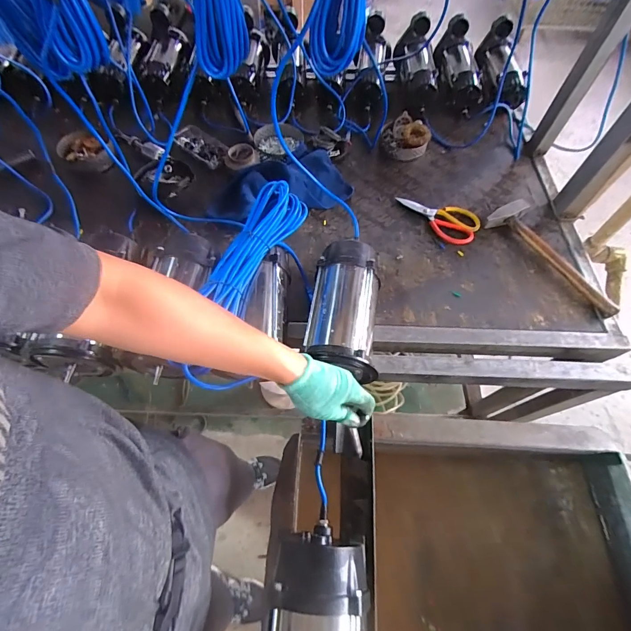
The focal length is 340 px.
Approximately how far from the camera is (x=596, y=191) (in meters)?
0.738

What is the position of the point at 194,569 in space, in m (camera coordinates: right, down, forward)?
(-0.135, 0.284, 0.378)

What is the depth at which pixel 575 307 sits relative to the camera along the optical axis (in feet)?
2.299

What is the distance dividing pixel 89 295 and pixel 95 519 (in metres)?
0.190

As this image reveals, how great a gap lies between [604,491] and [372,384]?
2.735 ft

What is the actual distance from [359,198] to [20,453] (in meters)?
0.822

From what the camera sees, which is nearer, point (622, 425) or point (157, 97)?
point (157, 97)

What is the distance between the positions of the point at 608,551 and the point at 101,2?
1.447 m

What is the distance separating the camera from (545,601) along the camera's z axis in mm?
584

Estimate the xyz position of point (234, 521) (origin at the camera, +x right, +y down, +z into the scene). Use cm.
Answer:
(-28.4, 71.8, 118.0)

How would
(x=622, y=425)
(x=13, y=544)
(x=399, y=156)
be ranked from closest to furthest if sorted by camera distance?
1. (x=13, y=544)
2. (x=399, y=156)
3. (x=622, y=425)

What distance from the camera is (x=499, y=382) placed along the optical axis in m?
0.649

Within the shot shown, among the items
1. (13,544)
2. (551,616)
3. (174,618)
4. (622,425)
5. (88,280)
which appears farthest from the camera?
(622,425)

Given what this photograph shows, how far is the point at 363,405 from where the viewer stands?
0.481 metres

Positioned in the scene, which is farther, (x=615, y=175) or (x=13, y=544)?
(x=615, y=175)

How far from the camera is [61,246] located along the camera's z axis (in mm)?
289

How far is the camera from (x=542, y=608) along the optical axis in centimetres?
58.1

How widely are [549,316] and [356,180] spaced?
547 millimetres

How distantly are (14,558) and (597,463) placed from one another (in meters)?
0.796

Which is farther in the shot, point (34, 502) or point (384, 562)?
point (384, 562)

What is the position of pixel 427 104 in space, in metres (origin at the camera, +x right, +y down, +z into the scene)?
(0.333, -0.626, 1.005)

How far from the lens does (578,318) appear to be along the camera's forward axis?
68.9 cm

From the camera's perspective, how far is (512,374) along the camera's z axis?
630 millimetres
